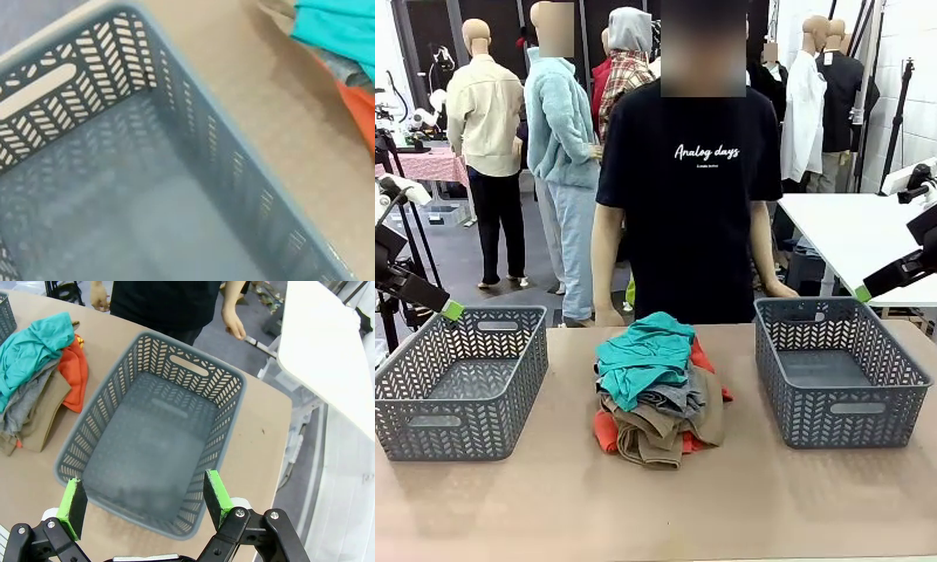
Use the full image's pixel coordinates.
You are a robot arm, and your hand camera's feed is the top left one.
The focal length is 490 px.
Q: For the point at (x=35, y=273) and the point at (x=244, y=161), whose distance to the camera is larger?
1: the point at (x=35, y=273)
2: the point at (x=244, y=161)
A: 1: the point at (x=35, y=273)
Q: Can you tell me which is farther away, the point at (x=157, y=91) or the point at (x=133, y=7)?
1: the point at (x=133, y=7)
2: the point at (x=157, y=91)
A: 2: the point at (x=157, y=91)
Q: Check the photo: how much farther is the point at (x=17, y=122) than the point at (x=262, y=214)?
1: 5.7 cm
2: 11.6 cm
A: 1: 5.7 cm
